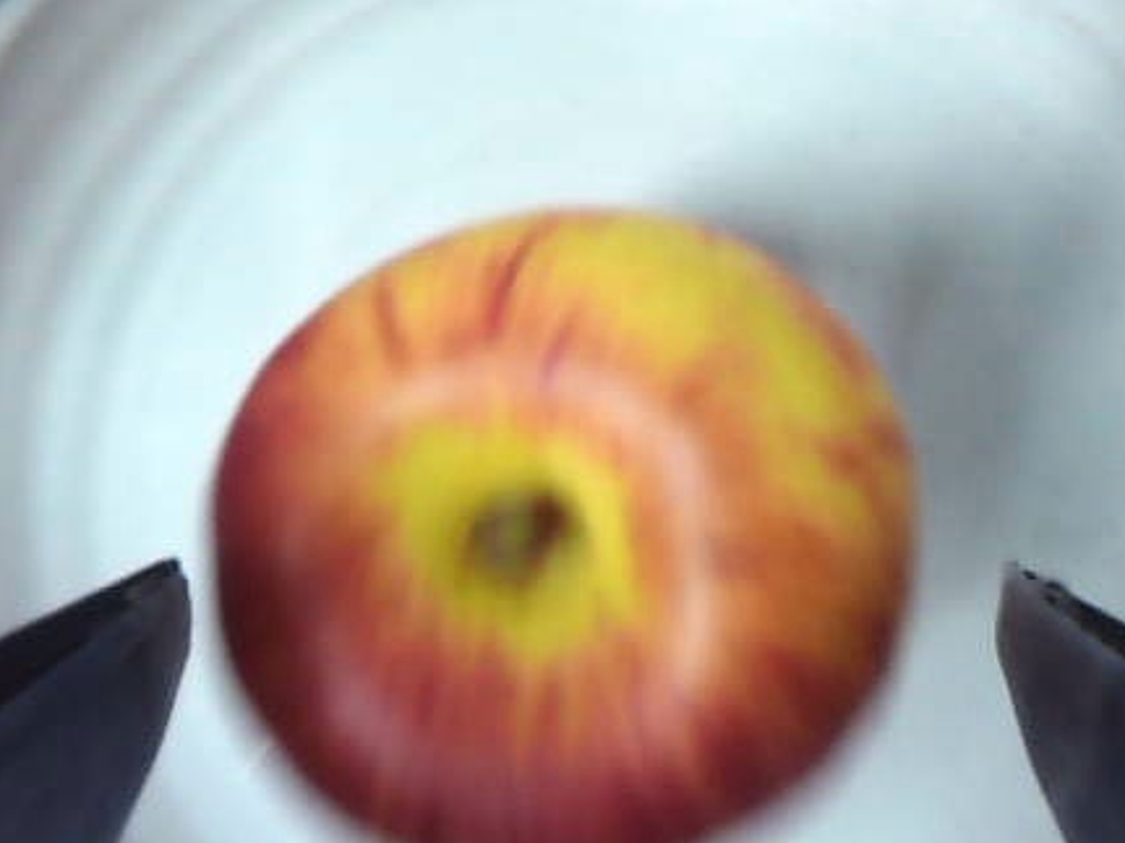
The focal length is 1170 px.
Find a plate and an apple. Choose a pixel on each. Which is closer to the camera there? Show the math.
Plate: at (852, 6), depth ≈ 16.6 cm
Apple: at (562, 499), depth ≈ 9.5 cm
Comparison: 9.5 < 16.6
Closer: apple
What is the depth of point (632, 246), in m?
0.100
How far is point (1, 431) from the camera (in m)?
0.176
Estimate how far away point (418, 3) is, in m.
0.173
